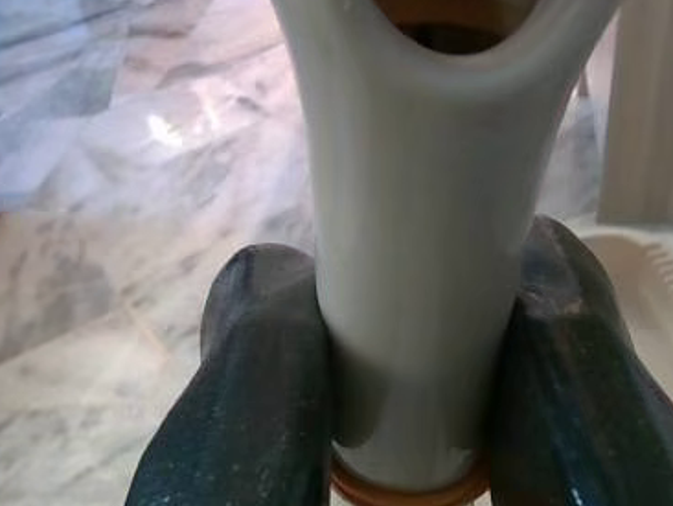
**Question:** Is the broom handle at pixel (425, 131) further away from the camera than the spot at (81, 310)? True or false?
**Answer:** false

**Question:** Is the spot at (365, 402) further away from the camera than the spot at (85, 424)? True or false?
**Answer:** false

**Question:** Is the spot at (429, 416) further away from the camera than the spot at (155, 381)? True or false?
**Answer:** false

